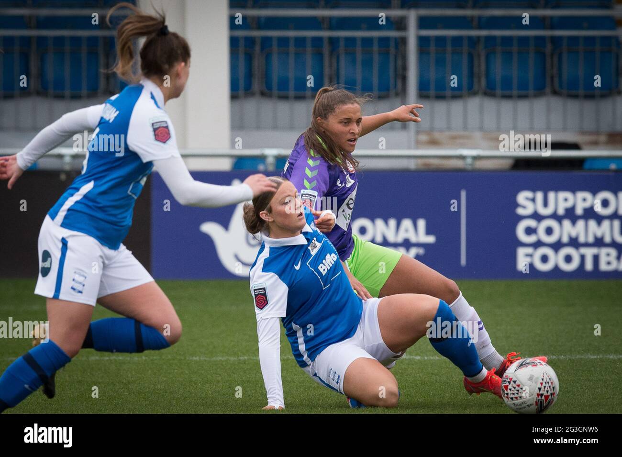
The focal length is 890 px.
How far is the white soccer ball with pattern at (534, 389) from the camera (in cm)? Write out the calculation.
Endpoints: (501, 385), (559, 385)
True size ~ 27.1 cm
Size in the image = 559 - 501 = 58 px
Depth = focal length * true size / size in the image = 890 * 27.1 / 58 = 415.8 cm
